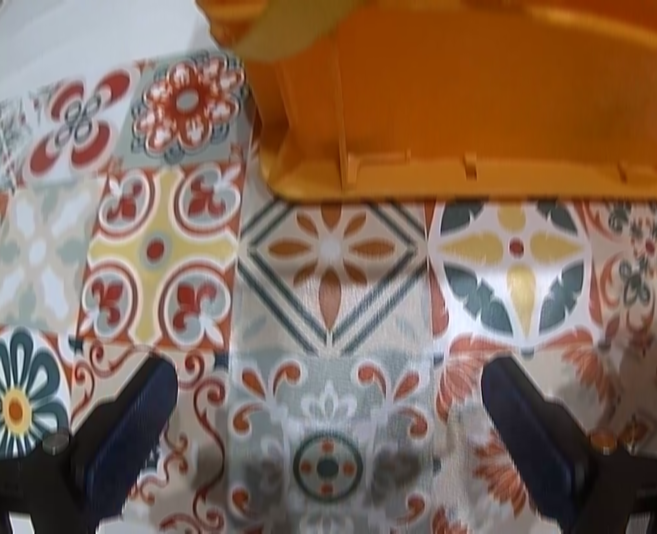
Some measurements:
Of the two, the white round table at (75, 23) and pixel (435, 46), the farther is the white round table at (75, 23).
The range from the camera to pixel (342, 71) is 117 mm.
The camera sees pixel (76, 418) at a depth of 170 mm.
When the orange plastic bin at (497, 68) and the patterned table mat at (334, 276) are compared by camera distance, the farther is the patterned table mat.
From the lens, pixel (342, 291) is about 181 mm away.
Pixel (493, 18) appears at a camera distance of 84 mm.
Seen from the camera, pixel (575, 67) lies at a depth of 102 mm.
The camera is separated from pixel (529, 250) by 180 mm.
